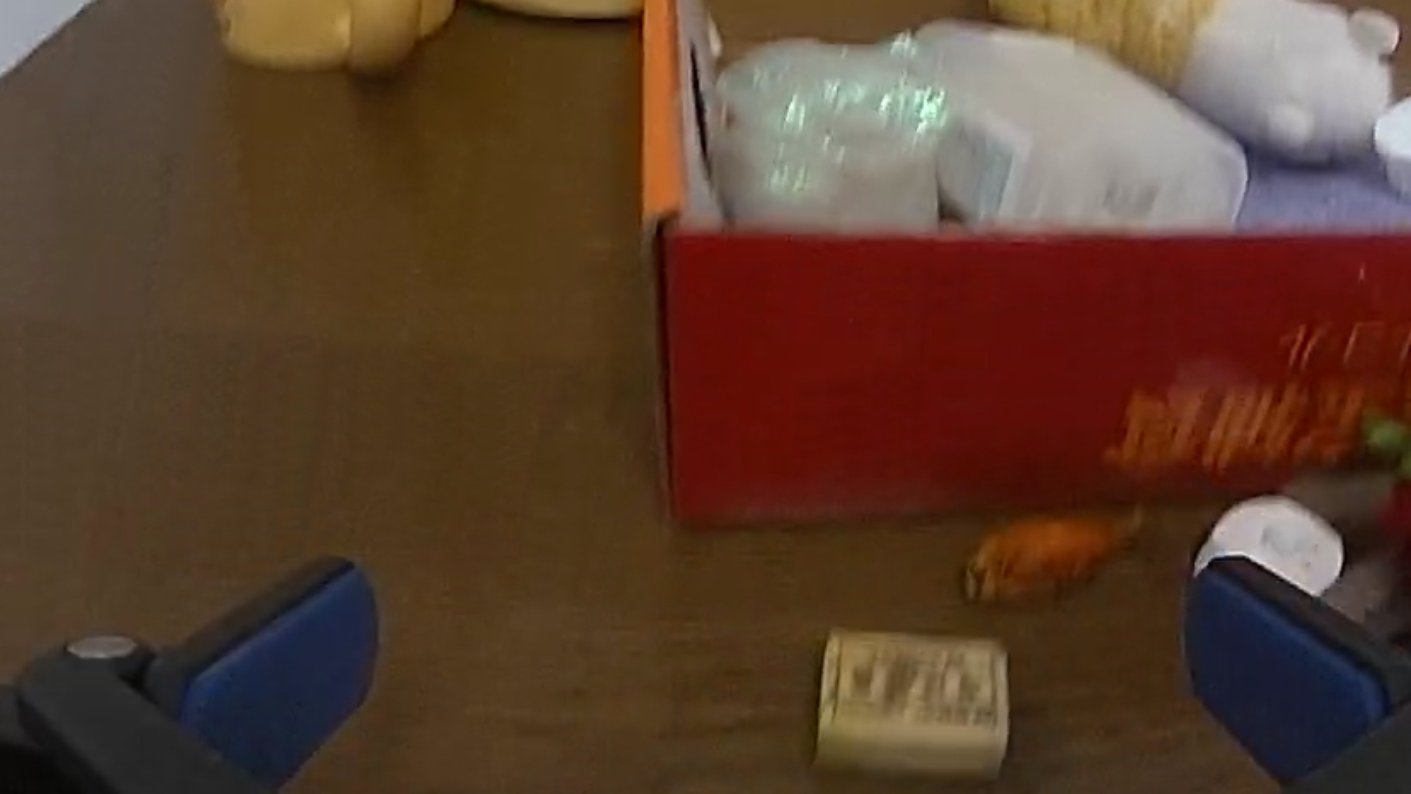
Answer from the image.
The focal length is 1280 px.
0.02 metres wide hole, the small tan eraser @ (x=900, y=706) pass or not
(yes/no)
no
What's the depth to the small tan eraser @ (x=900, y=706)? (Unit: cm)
19.8 centimetres
